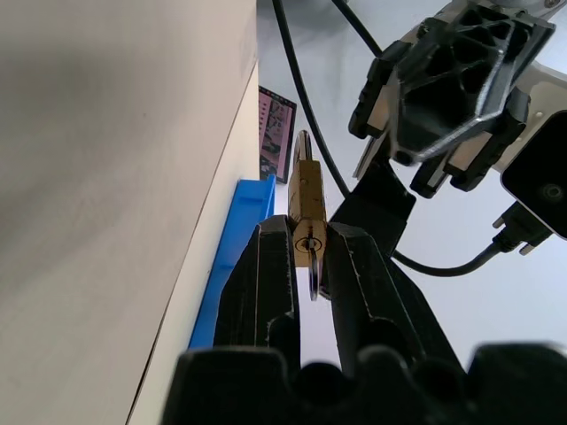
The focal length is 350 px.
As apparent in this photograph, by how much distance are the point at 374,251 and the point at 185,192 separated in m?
0.266

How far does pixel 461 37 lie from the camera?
96 mm

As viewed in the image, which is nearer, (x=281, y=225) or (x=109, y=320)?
(x=281, y=225)

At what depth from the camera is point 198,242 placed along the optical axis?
0.394m

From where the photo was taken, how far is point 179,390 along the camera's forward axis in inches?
2.10

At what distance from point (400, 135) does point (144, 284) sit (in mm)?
233

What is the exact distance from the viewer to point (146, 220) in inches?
9.78

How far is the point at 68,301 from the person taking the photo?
0.580 ft

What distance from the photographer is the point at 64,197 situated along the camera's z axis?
0.529ft

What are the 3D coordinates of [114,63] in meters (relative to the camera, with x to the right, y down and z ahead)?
(-0.084, -0.076, 0.181)

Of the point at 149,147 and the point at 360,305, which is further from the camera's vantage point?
the point at 149,147

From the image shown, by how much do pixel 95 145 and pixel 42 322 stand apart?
87 mm

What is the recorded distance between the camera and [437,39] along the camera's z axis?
10.0 centimetres

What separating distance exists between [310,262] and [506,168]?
0.110 metres

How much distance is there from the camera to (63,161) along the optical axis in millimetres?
157

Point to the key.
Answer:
[311, 266]

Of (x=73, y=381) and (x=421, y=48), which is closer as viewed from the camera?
(x=421, y=48)

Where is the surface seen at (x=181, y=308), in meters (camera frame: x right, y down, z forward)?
(-0.100, 0.100, 0.367)
